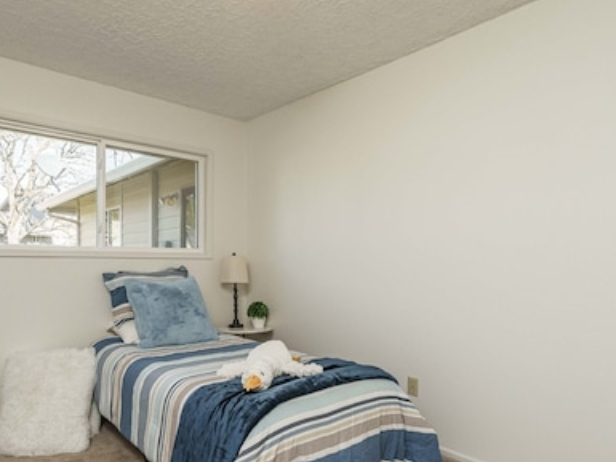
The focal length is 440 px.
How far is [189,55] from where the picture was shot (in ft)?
8.92

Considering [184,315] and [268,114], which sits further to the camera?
[268,114]

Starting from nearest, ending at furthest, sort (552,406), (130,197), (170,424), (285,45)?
(170,424) < (552,406) < (285,45) < (130,197)

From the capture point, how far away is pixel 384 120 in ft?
9.96

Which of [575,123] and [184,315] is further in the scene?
[184,315]

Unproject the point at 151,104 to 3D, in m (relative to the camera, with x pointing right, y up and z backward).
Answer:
(-1.26, 1.00, -3.38)

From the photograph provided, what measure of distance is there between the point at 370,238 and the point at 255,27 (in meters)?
1.50

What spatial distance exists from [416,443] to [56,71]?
315 cm

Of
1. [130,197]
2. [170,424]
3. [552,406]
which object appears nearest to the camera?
[170,424]

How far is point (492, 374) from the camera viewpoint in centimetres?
249

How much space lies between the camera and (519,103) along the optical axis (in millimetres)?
2485

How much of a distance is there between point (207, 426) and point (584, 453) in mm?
1744

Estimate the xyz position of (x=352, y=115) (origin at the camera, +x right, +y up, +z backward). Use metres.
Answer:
(0.29, 0.80, -3.22)

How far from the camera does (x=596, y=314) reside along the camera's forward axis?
2203 mm

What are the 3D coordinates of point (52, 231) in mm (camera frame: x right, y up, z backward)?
(-1839, 2, -2897)

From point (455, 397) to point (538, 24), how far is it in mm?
2002

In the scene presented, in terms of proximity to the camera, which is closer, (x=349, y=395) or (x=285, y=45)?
(x=349, y=395)

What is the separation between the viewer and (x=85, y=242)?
3.06 meters

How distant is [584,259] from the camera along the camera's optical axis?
2245mm

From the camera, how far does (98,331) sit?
2.94 meters

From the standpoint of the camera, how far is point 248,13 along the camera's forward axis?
233 cm

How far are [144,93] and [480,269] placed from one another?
2638mm

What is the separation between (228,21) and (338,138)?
3.99 feet
